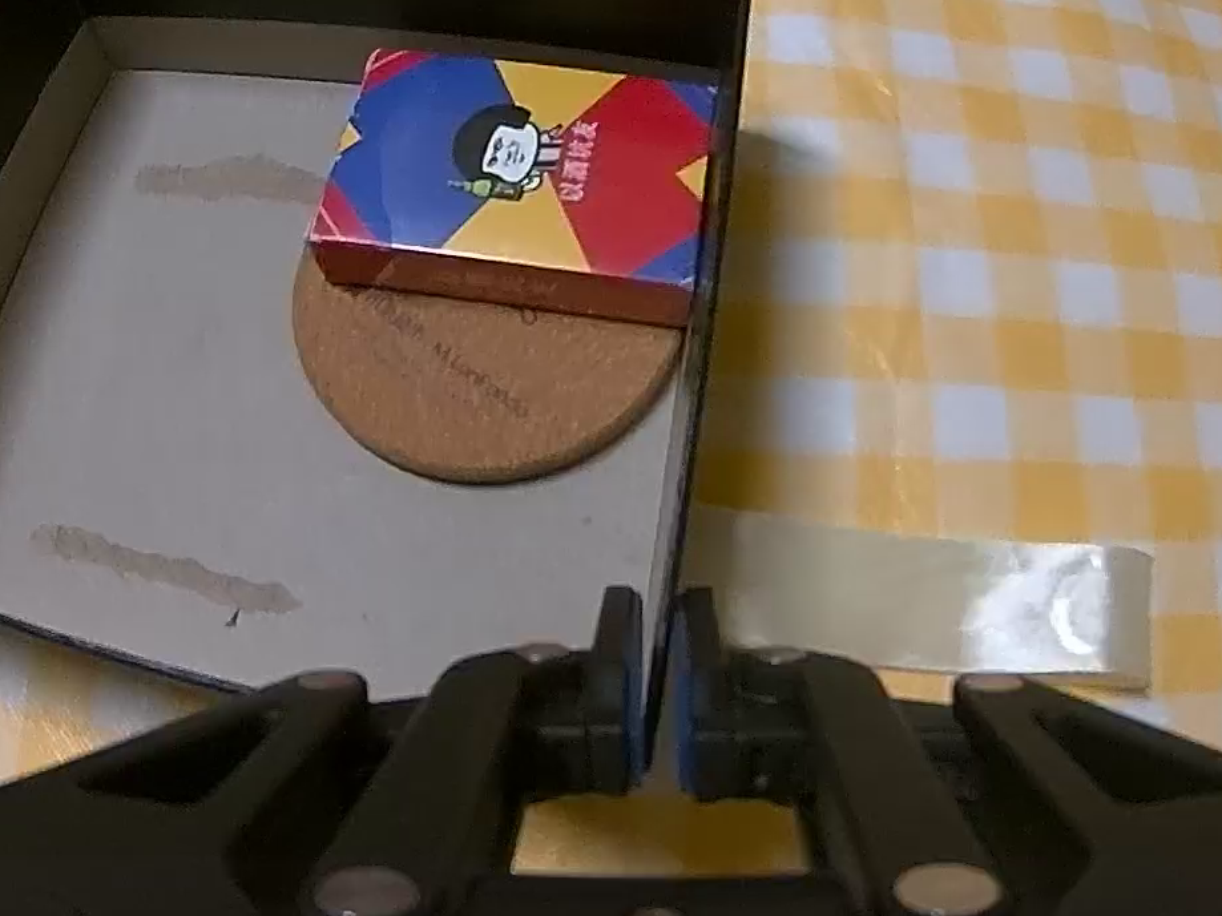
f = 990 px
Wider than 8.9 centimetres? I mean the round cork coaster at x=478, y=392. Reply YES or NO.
NO
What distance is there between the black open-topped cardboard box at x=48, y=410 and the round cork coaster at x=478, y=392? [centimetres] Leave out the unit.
10.8
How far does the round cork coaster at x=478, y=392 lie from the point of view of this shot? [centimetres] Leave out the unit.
20.2
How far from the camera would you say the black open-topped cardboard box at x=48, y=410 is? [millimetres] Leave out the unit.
203
